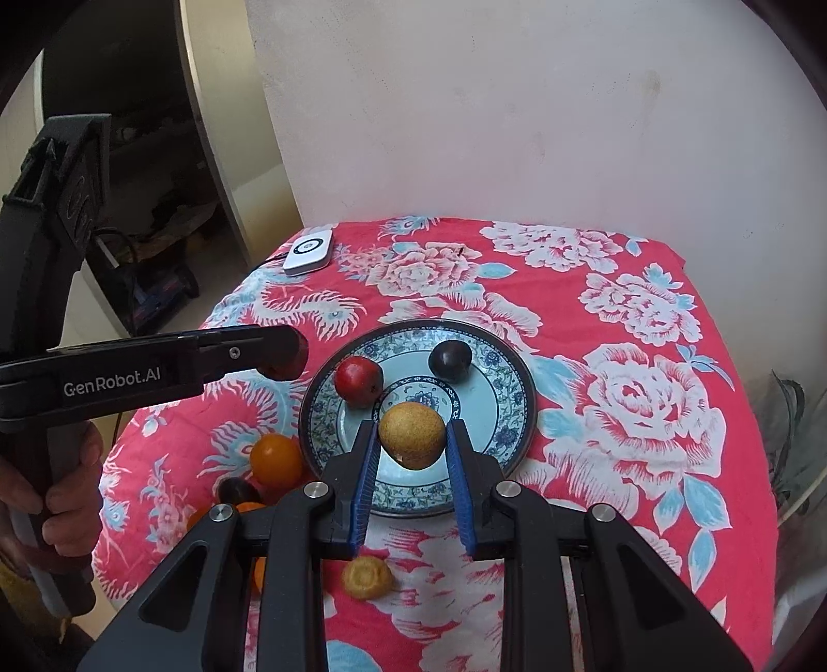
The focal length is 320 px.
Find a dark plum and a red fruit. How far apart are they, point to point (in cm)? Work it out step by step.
Dark plum: at (451, 360), depth ≈ 19.8 cm
Red fruit: at (358, 380), depth ≈ 19.1 cm
Difference in the image plane ≈ 5.8 cm
Depth difference = 19.8 - 19.1 = 0.7 cm
Total distance = √(difference in the image plane² + depth difference²) = √(5.8² + 0.7²) = 5.8 cm
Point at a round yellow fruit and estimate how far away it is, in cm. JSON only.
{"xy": [412, 434], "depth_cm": 11.3}
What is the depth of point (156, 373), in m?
0.069
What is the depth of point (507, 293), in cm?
27.8
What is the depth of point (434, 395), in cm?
20.4
